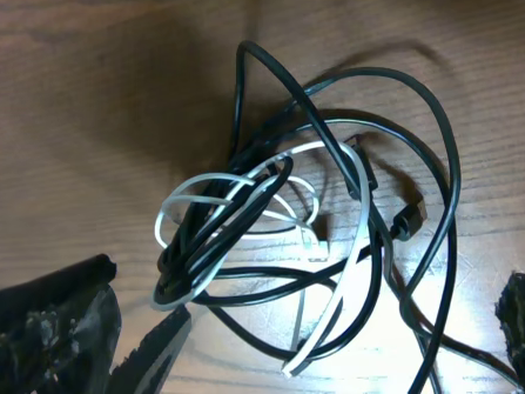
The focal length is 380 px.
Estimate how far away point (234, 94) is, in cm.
22.8
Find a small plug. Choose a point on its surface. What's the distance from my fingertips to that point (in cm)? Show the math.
Where the fingertips would meet: at (298, 320), depth ≈ 9.5 cm
Small plug: at (411, 216), depth ≈ 21.9 cm
Ahead = object depth − fingertip depth = 21.9 − 9.5 = 12.4 cm
Right of the fingertips ≈ 6.5 cm
Down from the fingertips ≈ -1.4 cm
Distance = √(ahead² + right² + down²) = √(12.4² + 6.5² + (-1.4)²) = 14.1 cm
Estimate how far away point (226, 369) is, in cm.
27.8
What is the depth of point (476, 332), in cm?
23.0
